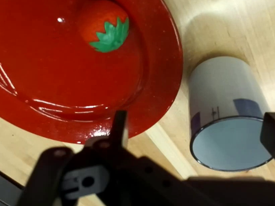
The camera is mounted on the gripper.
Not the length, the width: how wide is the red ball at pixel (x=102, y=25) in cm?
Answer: 4.4 cm
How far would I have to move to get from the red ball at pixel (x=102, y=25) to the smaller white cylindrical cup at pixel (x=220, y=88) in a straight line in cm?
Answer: 11.2 cm
